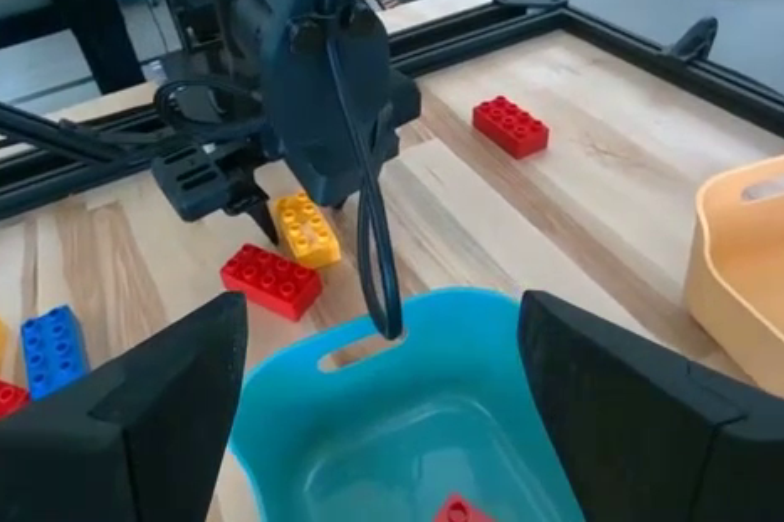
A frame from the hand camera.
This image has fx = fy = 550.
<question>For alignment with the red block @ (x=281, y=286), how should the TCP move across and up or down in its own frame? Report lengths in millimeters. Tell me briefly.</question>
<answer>Move the gripper 46 millimeters left and 108 millimeters down.</answer>
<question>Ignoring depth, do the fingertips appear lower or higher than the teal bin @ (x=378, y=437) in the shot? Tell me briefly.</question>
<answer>The fingertips are higher in the shot.</answer>
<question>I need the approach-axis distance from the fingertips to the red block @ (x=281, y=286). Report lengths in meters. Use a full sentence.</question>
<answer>Along where the gripper points, the separation between its tips and the red block @ (x=281, y=286) is 0.221 meters.</answer>
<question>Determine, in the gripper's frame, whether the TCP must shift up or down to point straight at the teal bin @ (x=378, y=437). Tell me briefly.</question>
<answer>It's down.</answer>
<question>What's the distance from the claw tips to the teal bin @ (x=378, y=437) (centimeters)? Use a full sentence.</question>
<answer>The gap from the gripper tips to the teal bin @ (x=378, y=437) is around 20.3 centimeters.</answer>
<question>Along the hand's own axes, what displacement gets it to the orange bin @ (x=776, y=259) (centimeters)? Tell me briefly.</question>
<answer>Move 26.6 centimeters right, 8.5 centimeters down and 21.2 centimeters forward.</answer>
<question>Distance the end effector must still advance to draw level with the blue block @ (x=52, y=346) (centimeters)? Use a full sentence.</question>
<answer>Ignoring sideways offset, the blue block @ (x=52, y=346) is ahead of the fingertips along the gripper's axis by 19.7 centimeters.</answer>
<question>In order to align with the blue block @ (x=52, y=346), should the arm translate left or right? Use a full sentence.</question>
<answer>The side of the gripper that the blue block @ (x=52, y=346) is on is the left.</answer>
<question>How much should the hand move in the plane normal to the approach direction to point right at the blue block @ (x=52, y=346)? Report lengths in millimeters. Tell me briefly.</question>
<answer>Move 189 millimeters left and 139 millimeters down.</answer>
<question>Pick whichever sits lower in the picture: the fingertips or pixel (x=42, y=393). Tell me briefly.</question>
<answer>Pixel (x=42, y=393) is lower in the picture.</answer>
